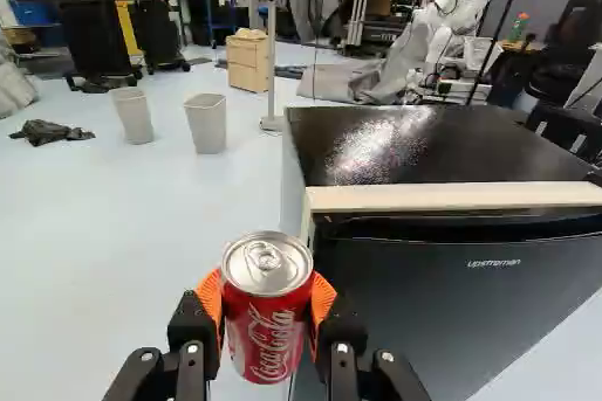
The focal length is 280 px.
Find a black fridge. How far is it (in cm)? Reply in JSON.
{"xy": [460, 228], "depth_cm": 34.6}
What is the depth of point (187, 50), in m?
5.83
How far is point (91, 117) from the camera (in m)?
2.85
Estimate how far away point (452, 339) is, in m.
0.49
